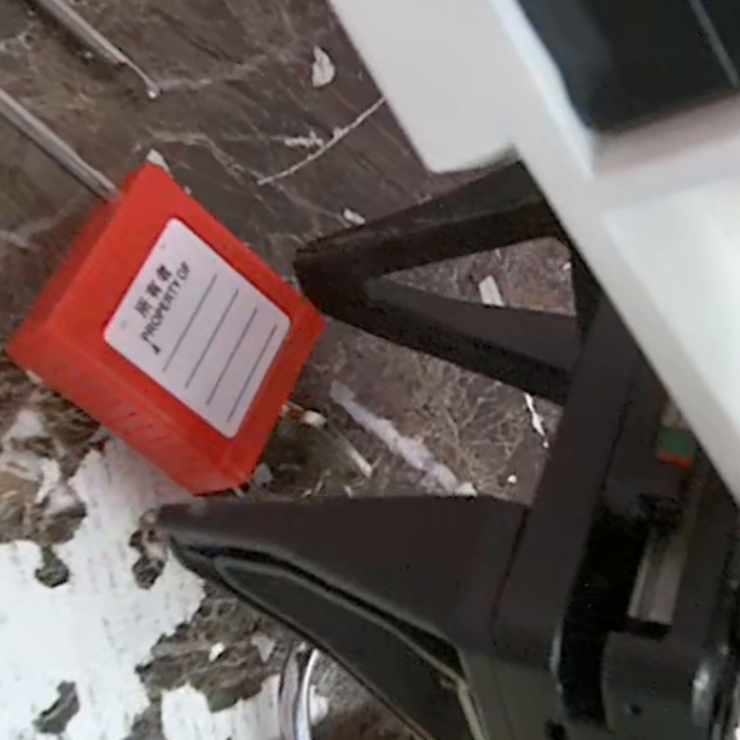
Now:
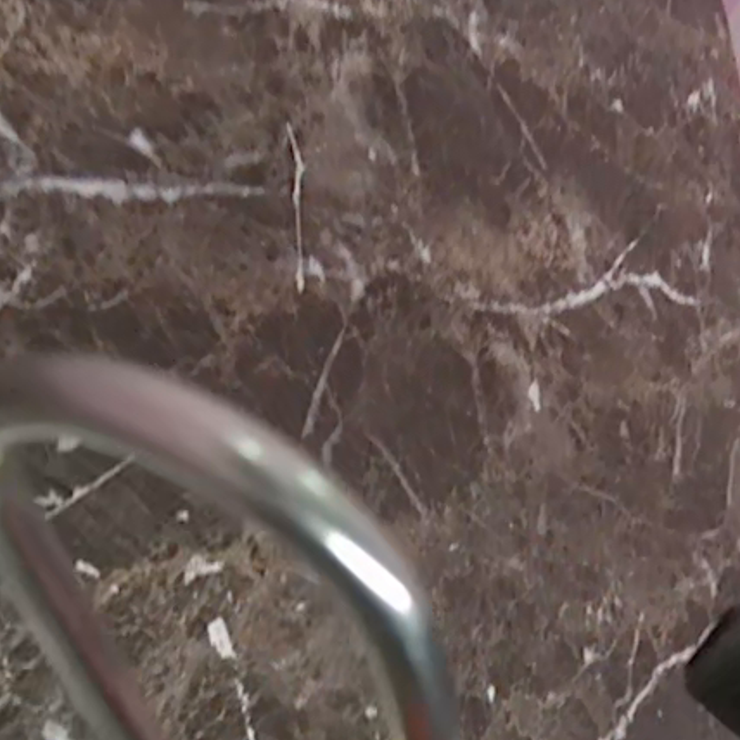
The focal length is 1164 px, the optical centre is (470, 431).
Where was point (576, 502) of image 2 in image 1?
out of view
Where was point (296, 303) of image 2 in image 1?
out of view
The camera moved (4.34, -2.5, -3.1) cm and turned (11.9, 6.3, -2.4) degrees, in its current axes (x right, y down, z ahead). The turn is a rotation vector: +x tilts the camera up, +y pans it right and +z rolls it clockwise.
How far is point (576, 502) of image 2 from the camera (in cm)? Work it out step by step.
In image 1: out of view, so can't triangulate
Estimated depth ≈ 48.5 cm
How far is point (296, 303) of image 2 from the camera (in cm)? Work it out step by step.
In image 1: out of view, so can't triangulate
Estimated depth ≈ 38.0 cm
